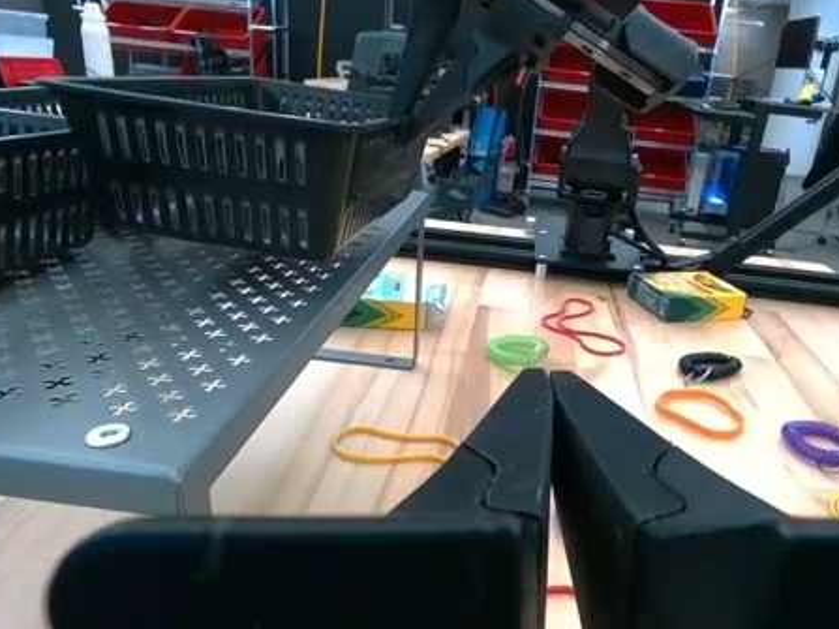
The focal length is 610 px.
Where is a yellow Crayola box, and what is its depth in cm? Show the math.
Position in the image: (684, 297)
Opposite edges: (631, 297), (746, 297)
Size in the image = 746 − 631 = 115 px
Real size ≈ 11.5 cm
Depth = focal length × real size ÷ size in the image = 610 × 11.5 ÷ 115 = 61.0 cm
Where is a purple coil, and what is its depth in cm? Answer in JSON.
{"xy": [834, 459], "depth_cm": 39.9}
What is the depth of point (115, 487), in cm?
13.6
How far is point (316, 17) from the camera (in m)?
3.879
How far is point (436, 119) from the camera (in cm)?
26.1
